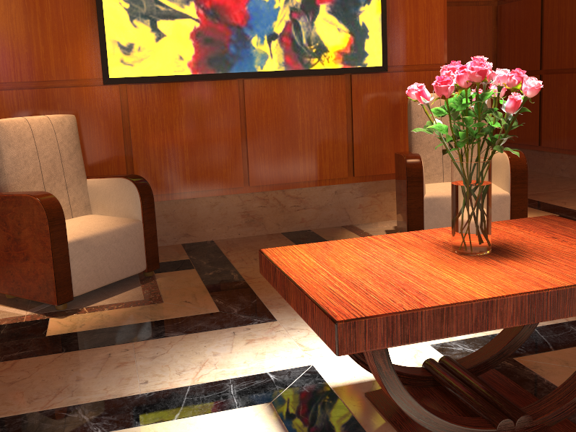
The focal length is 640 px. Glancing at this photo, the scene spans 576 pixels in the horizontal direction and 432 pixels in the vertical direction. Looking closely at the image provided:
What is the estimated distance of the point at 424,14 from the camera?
15.4 ft

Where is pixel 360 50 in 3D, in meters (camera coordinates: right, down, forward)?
(0.51, -1.18, 4.53)

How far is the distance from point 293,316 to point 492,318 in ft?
5.01

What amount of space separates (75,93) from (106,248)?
4.11 feet

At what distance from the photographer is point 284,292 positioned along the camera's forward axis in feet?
6.18

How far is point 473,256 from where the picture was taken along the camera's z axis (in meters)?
1.95

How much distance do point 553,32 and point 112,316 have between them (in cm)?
538

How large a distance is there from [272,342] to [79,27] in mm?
2513

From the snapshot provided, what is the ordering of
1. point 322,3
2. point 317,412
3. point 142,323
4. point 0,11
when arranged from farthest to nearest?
1. point 322,3
2. point 0,11
3. point 142,323
4. point 317,412

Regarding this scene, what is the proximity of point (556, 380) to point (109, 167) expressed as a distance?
3.03 m

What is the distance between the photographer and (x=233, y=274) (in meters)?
3.74

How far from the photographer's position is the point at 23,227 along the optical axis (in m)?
3.21

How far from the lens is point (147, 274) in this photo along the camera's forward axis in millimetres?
3737

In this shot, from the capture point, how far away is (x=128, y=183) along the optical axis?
3.63 m

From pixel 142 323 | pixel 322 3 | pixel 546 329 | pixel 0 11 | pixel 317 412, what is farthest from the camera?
pixel 322 3

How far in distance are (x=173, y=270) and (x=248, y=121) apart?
1.22 meters

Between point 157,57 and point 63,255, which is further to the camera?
point 157,57

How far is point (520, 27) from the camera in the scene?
6910 millimetres

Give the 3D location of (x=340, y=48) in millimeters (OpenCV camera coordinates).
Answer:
(367, -1186, 4479)

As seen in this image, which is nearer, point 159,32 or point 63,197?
point 63,197

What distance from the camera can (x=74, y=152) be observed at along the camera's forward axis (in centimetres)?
372

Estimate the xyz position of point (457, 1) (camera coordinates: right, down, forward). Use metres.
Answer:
(1.90, -2.41, 7.10)

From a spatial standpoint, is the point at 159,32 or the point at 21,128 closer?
the point at 21,128
